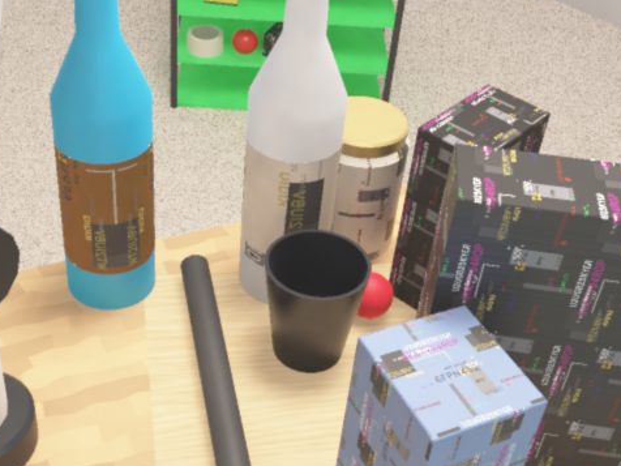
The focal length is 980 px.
What's the camera's distance to the hammer at pixel (228, 445) in cm? Answer in a sentence. -> The hammer at pixel (228, 445) lies at roughly 68.2 centimeters from the camera.
What's the distance to the cup at pixel (317, 273) from the camera position in cm? Answer in a sentence. -> The cup at pixel (317, 273) appears at a camera distance of 79.2 centimeters.
What's the z-distance of the spot at pixel (239, 426) from the camera in cm? Answer in a sentence. -> The spot at pixel (239, 426) has a depth from the camera of 70.1 centimeters.
From the camera, how far is the spot at pixel (294, 431) in cm? Answer in a sentence. -> The z-distance from the camera to the spot at pixel (294, 431) is 73.0 centimeters.
How far from the camera would you say the spot at pixel (406, 105) is in cm? Tell me briefly. -> The spot at pixel (406, 105) sits 284.5 centimeters from the camera.
Estimate the distance from the camera to the spot at pixel (183, 278). Use cm. Answer in a sentence. -> The camera is separated from the spot at pixel (183, 278) by 82.8 centimeters.
Depth estimate for the spot at pixel (198, 182), please. Use cm. Answer in a sentence. -> From where the picture was taken, the spot at pixel (198, 182) is about 246.9 centimeters away.
What distance is the spot at pixel (371, 71) from the camera at in cm? Answer in a sentence. -> The camera's distance to the spot at pixel (371, 71) comes out to 267.8 centimeters.
